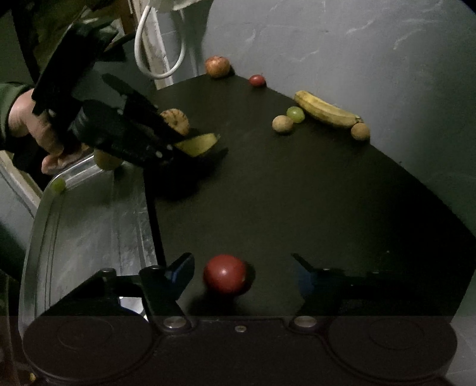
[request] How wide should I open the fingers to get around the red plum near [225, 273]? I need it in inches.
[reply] 1.3
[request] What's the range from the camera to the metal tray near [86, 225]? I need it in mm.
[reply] 235
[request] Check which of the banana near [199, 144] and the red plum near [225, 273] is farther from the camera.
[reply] banana
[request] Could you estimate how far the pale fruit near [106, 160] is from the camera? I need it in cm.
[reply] 25.9
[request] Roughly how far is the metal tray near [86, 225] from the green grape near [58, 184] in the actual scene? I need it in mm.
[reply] 127
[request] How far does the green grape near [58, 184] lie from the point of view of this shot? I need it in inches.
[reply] 10.9
